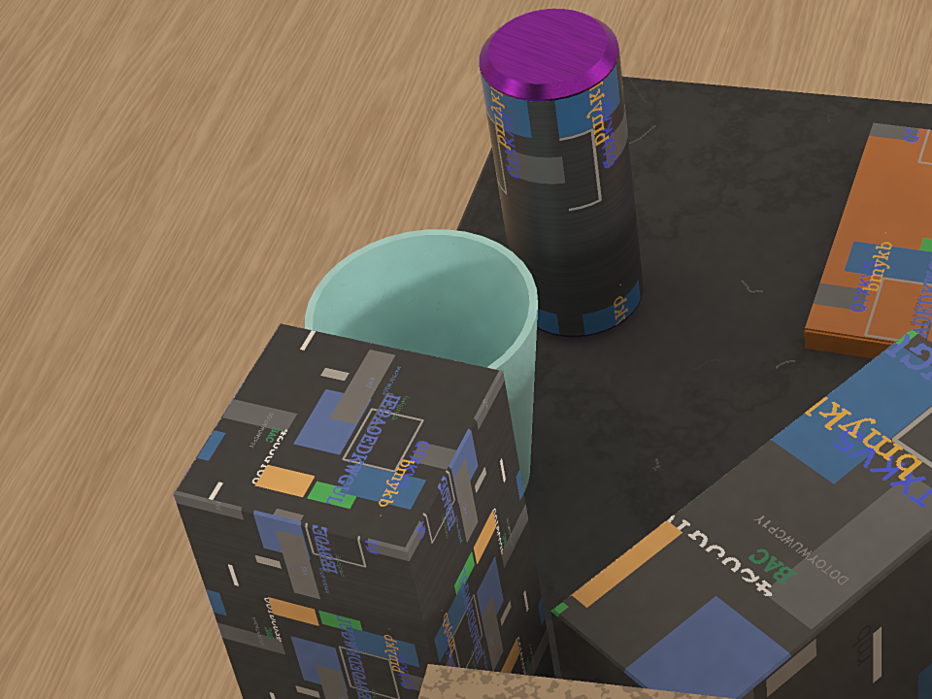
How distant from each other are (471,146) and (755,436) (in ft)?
4.89

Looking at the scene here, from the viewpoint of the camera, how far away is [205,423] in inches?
83.25

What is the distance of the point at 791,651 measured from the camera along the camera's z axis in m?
0.68

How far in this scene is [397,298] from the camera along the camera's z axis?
33.88 inches

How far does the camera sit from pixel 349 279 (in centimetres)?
84.3

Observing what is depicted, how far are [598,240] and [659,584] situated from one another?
0.709 ft

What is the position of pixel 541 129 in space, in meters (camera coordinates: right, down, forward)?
(0.028, -0.082, 0.843)

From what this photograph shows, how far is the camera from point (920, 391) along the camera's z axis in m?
0.75

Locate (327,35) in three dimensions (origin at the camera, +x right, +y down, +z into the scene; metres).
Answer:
(-0.154, -0.349, 2.505)

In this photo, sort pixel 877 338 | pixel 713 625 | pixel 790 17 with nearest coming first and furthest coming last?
pixel 713 625
pixel 877 338
pixel 790 17

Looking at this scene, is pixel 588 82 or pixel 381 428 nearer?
pixel 381 428

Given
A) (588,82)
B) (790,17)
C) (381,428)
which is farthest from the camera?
(790,17)

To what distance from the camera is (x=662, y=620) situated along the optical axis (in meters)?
0.69

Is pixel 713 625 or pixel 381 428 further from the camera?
pixel 713 625

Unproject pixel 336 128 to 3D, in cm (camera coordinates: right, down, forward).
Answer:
(-13.7, -23.4, 239.0)

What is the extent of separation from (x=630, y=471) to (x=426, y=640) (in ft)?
0.81

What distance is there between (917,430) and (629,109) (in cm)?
32.7

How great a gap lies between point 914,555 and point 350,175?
1.67 meters

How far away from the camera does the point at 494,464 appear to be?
662 mm

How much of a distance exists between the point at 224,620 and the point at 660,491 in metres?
0.24

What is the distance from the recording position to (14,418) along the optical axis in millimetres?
2152

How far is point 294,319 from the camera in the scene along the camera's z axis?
219.6 cm
